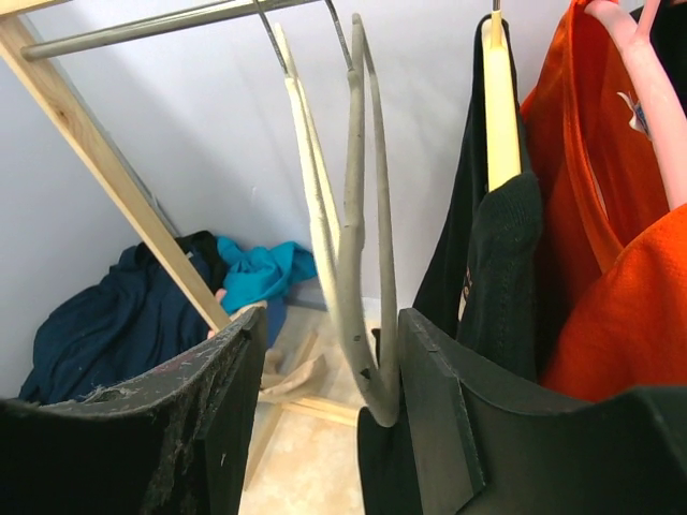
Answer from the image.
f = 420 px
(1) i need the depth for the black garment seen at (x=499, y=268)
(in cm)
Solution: 14.2 centimetres
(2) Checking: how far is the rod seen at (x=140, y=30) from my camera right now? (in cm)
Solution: 25.9 centimetres
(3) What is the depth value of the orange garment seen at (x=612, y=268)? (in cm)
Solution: 15.8 centimetres
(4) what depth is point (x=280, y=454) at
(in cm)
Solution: 63.0 centimetres
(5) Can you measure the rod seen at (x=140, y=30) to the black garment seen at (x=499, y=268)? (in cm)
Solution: 26.0 centimetres
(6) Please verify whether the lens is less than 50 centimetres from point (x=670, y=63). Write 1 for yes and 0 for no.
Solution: 1
